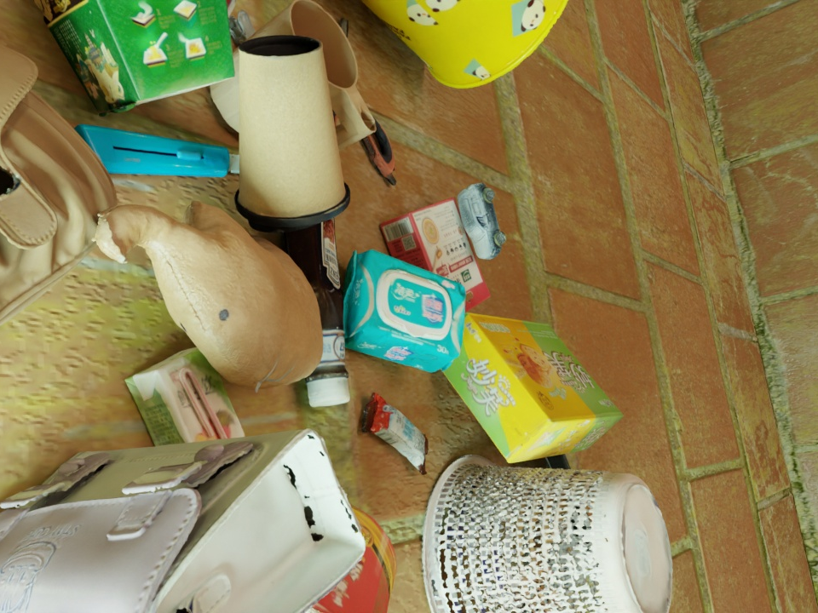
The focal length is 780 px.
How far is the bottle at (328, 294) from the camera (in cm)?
69.2
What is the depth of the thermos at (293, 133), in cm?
60.3
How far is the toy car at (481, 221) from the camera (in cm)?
90.2
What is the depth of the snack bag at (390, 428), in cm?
77.1
